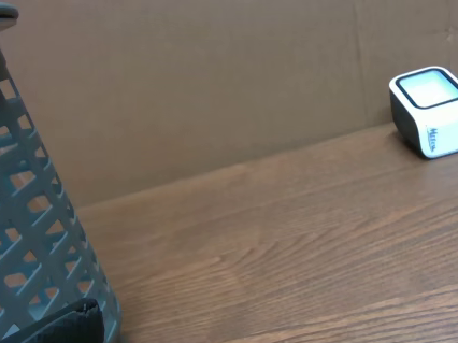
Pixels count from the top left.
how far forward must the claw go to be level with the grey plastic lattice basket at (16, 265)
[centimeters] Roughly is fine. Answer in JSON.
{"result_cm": 9}
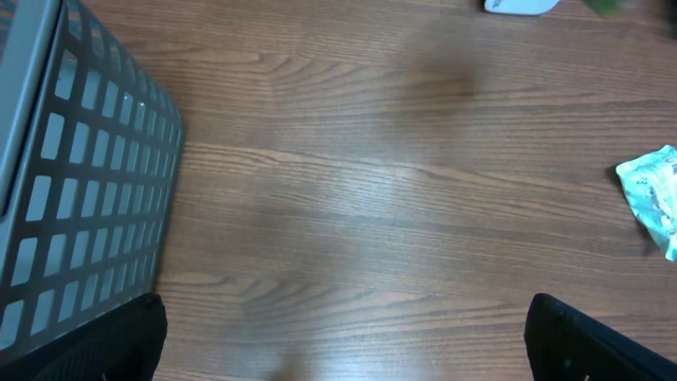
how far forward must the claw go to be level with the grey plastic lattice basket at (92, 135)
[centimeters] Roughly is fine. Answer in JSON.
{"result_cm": 15}
